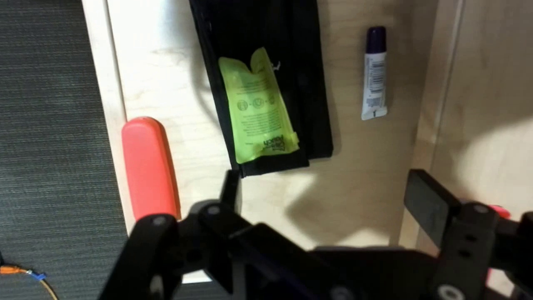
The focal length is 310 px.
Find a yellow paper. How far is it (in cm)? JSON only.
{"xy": [260, 114], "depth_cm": 26.6}
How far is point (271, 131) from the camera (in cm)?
27.6
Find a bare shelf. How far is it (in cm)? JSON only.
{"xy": [354, 166], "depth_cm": 32.5}
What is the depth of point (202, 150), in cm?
31.0
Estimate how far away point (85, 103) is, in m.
0.99
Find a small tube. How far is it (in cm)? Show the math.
Position in the image: (375, 78)
Endpoints: (374, 26), (374, 118)
Apparent span = 118 - 26 = 92 px
True span ~ 8.3 cm
Depth = focal length * true span / apparent span = 310 * 8.3 / 92 = 28.0 cm
